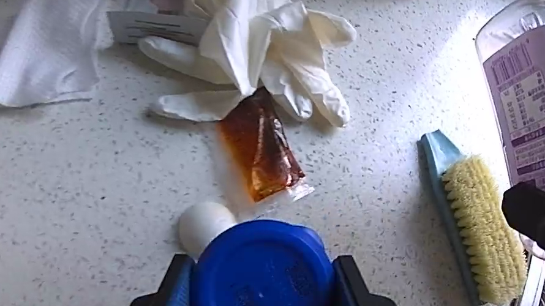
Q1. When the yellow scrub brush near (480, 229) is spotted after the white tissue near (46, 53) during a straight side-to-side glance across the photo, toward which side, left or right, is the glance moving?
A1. Right.

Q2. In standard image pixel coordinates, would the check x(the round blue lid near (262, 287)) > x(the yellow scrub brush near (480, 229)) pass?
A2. No.

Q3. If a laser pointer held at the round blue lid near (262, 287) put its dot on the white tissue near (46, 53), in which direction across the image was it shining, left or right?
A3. Left.

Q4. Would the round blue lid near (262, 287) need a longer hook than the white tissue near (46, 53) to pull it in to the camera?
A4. No.

